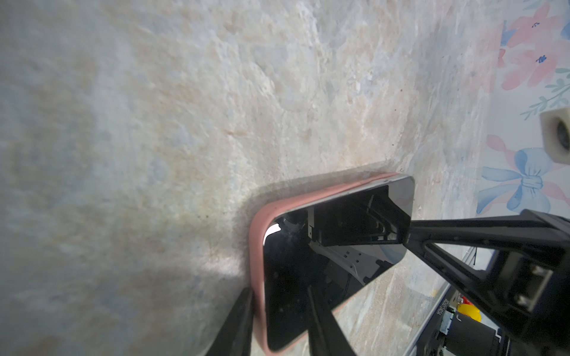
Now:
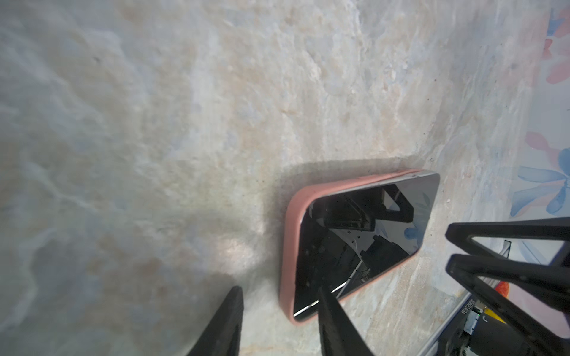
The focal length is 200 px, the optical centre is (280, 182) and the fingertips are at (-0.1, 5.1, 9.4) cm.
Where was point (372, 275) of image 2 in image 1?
[347, 296]
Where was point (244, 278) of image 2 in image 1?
[188, 332]
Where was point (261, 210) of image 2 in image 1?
[206, 250]
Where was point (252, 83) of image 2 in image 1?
[184, 102]
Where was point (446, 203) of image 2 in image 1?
[417, 211]
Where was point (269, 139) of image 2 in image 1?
[212, 167]
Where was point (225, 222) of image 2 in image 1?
[157, 272]
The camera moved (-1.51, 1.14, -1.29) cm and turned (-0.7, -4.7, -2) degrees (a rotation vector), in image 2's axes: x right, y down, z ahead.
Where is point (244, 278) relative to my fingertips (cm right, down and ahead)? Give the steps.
In image 1: (188, 332)
Lens distortion: small
Without the rotation = (188, 332) rotated by (0.7, 4.7, 2) degrees = (203, 320)
Disparity in y = 320 - 278 = 42 px
Pixels from centre = 320 - 182 = 138 px
Depth = (focal length * move down - pixels from centre * move ahead) / disparity = (200 * 1.14 - 138 * (-1.29)) / 42 = (228 - (-178.02)) / 42 = 406.02 / 42 = 9.7 cm
Right of the camera: about -1.7 cm
Down from the camera: about 4.3 cm
From the fingertips = (right, down, depth) - fingertips = (-1.7, 4.3, 9.7) - (-0.1, 5.1, 9.4) = (-1.6, -0.8, 0.3) cm
Between the fingers? maybe
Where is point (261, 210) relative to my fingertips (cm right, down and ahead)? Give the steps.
In image 1: (206, 250)
Lens distortion: small
Without the rotation = (206, 250) rotated by (0.7, 4.7, 2) degrees = (222, 243)
Disparity in x = 222 - 261 = -39 px
Pixels from centre = 222 - 280 = -58 px
Depth = (focal length * move right - pixels from centre * move ahead) / disparity = (200 * (-1.51) - (-58) * (-1.29)) / (-39) = (-302 - 74.82) / (-39) = -376.82 / (-39) = 9.7 cm
Right of the camera = (x - centre x) * depth / focal length = (261 - 280) * 9.7 / 200 = -0.9 cm
Down from the camera = (y - centre y) * depth / focal length = (210 - 182) * 9.7 / 200 = 1.4 cm
From the fingertips = (right, down, depth) - fingertips = (-0.9, 1.4, 9.7) - (-0.1, 5.1, 9.4) = (-0.8, -3.7, 0.3) cm
Between the fingers? no
